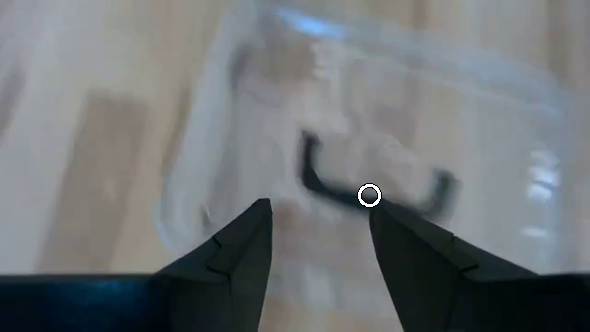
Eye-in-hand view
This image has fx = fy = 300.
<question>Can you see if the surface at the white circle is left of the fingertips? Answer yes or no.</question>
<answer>no</answer>
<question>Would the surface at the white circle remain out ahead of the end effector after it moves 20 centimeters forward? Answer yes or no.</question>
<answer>no</answer>
